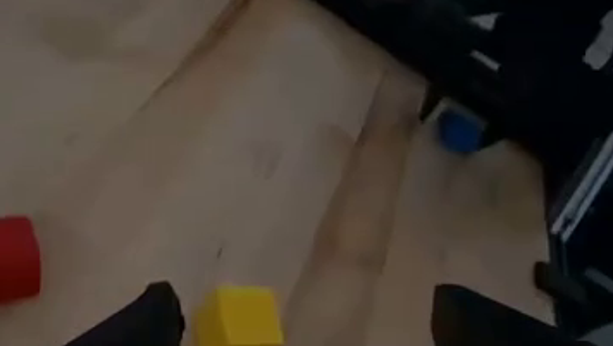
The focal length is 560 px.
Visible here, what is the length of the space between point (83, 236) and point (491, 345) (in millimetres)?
227

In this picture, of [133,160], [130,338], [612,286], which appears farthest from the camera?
[612,286]

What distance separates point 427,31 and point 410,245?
0.252 meters

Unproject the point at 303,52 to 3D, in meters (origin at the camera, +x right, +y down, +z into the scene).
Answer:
(-0.003, -0.103, 0.490)

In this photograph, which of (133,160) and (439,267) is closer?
(133,160)

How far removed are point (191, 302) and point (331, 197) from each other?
0.142 meters

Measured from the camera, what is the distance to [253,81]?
42.3 cm

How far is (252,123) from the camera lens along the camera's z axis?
0.392 metres

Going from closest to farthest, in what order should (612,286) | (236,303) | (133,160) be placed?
(236,303) → (133,160) → (612,286)

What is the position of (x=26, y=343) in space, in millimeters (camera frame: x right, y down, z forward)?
(-117, 71, 219)

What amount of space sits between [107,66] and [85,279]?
0.156 meters

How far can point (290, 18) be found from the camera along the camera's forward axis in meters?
0.517

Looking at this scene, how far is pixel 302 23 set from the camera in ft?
1.720

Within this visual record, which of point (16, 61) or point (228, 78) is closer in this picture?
point (16, 61)

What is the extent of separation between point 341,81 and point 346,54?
0.163 ft

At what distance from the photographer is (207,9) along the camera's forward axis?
0.455 m

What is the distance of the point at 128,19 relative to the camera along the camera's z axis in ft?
1.289

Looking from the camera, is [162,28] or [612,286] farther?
[612,286]

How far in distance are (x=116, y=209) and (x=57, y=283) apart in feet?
0.179

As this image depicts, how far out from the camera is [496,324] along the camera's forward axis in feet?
0.285

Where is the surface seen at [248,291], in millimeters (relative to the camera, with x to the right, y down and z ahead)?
(-28, 58, 265)

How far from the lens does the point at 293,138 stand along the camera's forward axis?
1.328 ft

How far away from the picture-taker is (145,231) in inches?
11.26
